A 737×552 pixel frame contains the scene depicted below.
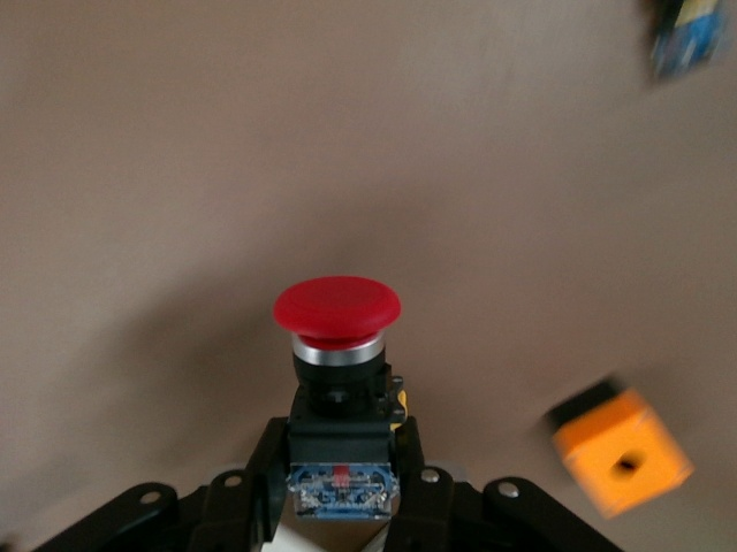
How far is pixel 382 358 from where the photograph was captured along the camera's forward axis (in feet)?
0.475

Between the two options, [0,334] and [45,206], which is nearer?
[45,206]

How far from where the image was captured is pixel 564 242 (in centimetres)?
38.1

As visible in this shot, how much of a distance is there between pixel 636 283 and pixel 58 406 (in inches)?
22.98

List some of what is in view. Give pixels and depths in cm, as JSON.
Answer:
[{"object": "button", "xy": [337, 380], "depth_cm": 13.5}]

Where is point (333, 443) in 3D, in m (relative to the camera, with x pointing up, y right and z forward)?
(-0.052, -0.012, 0.141)

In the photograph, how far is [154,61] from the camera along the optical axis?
364 mm

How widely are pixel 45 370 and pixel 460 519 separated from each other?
1.646 feet

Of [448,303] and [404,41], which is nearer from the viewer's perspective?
[404,41]

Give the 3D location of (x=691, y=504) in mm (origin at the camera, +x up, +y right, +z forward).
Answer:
(-230, 325, 448)

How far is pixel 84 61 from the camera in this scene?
14.48 inches

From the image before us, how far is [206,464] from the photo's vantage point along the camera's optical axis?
1.557ft

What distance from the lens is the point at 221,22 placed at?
0.351 m

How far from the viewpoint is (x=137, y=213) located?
0.402 m

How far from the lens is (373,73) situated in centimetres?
35.4

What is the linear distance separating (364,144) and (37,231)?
317mm

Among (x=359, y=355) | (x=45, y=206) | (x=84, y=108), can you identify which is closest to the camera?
(x=359, y=355)
